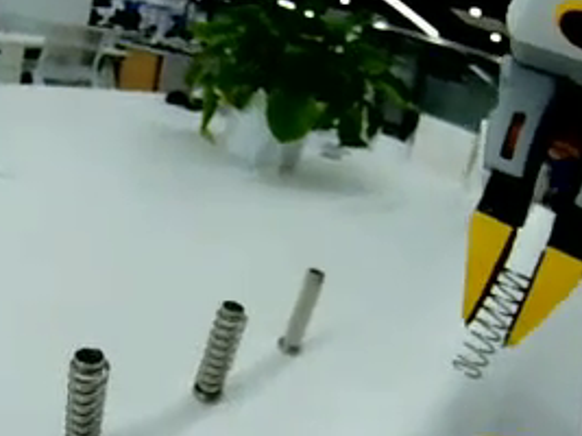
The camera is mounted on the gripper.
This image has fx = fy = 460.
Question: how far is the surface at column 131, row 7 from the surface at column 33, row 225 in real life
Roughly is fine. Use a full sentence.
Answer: The 3D distance between the surface at column 33, row 225 and the surface at column 131, row 7 comes to 240 in.

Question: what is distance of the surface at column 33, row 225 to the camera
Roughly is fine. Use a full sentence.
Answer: The camera is separated from the surface at column 33, row 225 by 14 in.

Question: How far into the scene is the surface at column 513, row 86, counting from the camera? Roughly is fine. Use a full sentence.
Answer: From where the picture was taken, the surface at column 513, row 86 is about 8 in away.

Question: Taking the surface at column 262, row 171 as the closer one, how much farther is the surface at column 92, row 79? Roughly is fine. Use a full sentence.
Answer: Seen from the camera, the surface at column 92, row 79 lies further off than the surface at column 262, row 171 by about 85 in.

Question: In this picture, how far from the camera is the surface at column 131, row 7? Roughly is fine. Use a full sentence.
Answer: Seen from the camera, the surface at column 131, row 7 lies at a depth of 214 in.

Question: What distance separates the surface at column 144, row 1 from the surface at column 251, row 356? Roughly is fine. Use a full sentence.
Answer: Between the surface at column 144, row 1 and the surface at column 251, row 356, the distance is 248 in.

